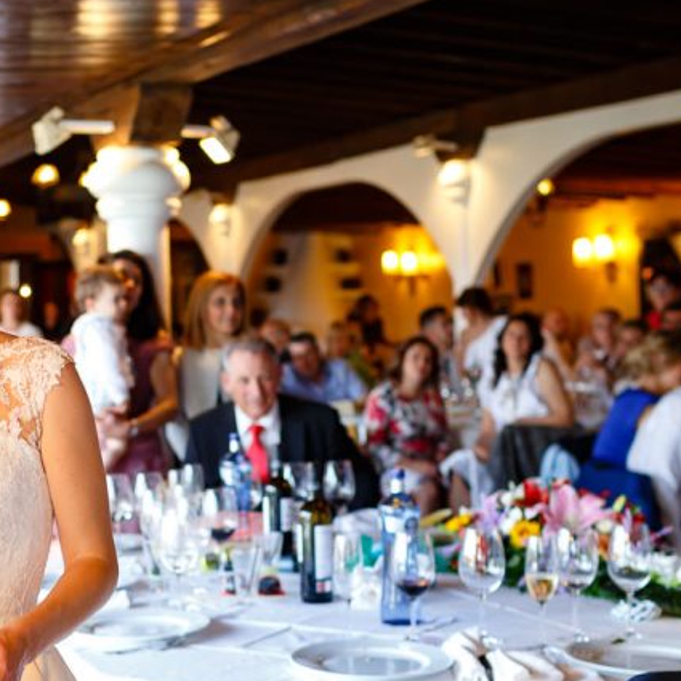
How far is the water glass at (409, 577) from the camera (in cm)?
296.9
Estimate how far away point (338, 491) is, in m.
3.961
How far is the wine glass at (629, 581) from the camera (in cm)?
308.8
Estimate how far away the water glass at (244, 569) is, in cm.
343.6
